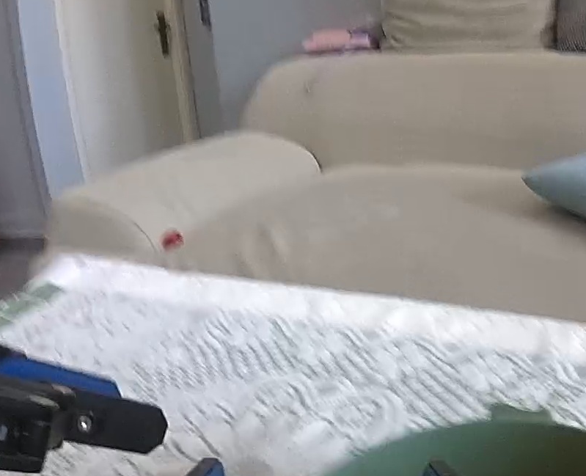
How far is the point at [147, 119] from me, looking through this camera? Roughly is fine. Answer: 10 feet.
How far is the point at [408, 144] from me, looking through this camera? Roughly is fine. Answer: 4 feet.
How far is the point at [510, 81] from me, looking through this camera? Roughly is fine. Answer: 4 feet.
